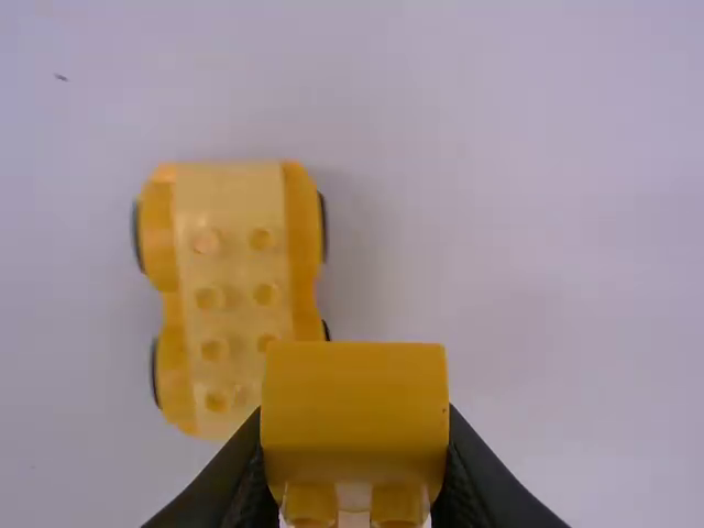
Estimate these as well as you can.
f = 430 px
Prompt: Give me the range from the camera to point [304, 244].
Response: That's 0.134 m.

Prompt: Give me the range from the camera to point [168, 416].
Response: That's 0.130 m.

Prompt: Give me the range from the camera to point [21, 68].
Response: That's 0.138 m.

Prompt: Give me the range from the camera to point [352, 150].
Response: That's 0.165 m.

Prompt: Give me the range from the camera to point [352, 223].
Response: That's 0.170 m.

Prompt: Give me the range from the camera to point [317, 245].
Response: That's 0.137 m.

